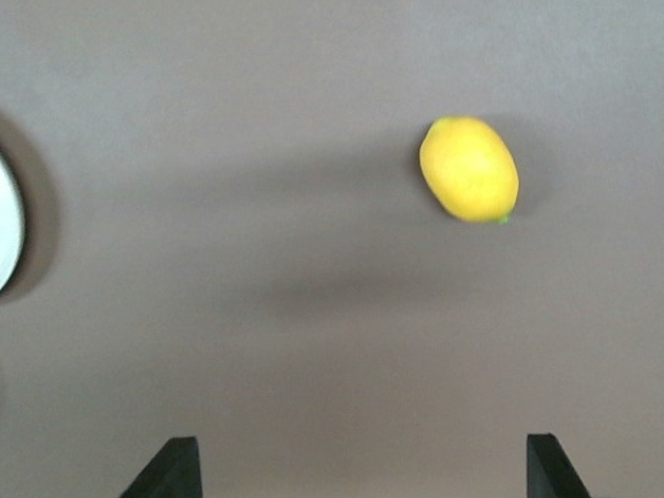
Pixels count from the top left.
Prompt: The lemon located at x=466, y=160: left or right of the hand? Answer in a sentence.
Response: That's right.

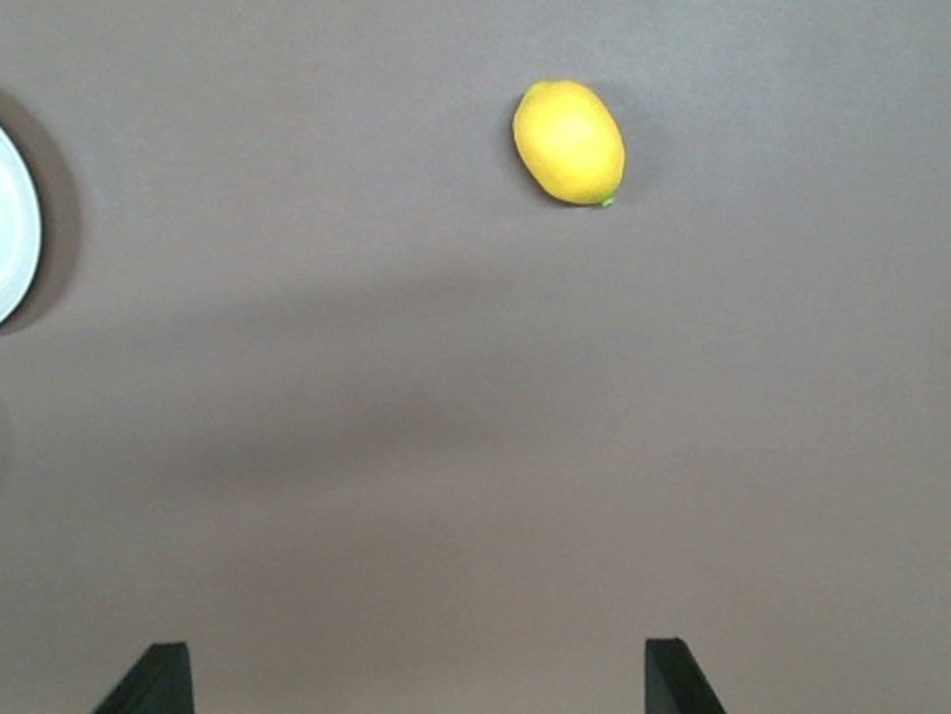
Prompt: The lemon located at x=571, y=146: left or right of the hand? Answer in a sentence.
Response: That's right.

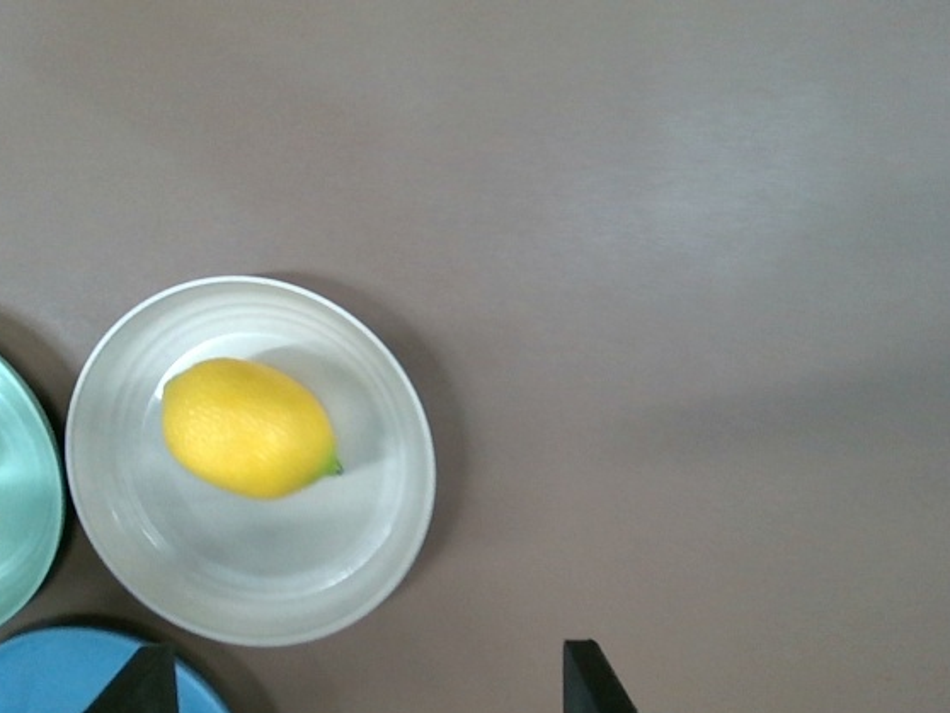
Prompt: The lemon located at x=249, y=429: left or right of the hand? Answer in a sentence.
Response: That's left.

